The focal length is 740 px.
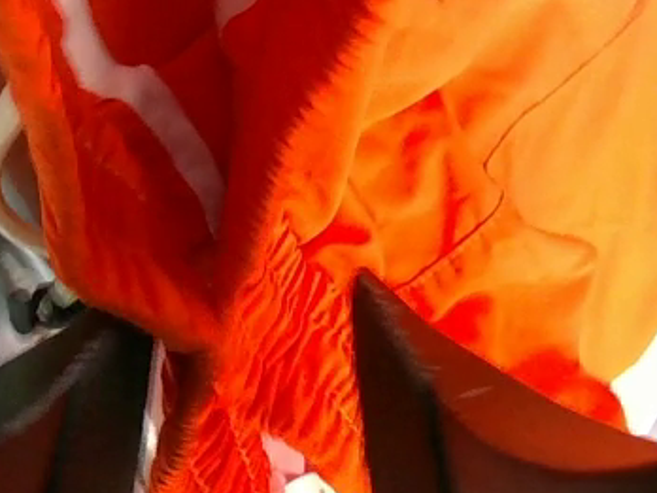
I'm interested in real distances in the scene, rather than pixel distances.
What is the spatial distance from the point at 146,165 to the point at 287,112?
3.2 centimetres

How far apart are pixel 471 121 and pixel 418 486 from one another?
15.9 centimetres

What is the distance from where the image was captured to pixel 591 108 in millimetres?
281

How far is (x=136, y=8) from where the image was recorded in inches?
5.71

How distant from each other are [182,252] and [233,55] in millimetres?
45

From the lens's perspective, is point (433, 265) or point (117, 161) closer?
point (117, 161)

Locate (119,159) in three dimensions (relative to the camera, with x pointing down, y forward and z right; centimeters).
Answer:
(-1.8, 14.3, -4.2)

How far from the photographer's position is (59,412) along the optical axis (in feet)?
0.28

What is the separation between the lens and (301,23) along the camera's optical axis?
0.15 meters

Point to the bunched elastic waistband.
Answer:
(272, 348)

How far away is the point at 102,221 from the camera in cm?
13.3

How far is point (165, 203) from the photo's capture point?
0.497 feet

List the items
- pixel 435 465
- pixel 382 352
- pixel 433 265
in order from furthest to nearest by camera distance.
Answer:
pixel 433 265
pixel 382 352
pixel 435 465

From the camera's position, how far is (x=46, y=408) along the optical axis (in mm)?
80

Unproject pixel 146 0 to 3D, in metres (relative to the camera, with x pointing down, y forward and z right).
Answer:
(-0.050, 0.146, -0.037)

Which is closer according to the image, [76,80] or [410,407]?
[410,407]

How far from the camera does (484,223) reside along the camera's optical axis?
0.25m
